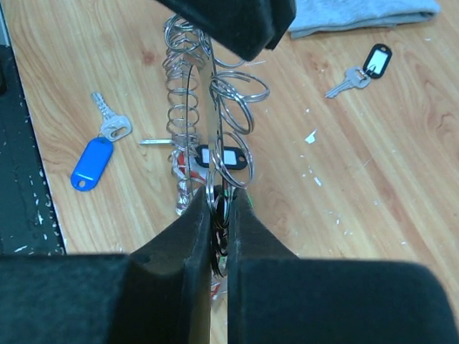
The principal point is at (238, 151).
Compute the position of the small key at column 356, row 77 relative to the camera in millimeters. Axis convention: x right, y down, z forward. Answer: [120, -75, 343]
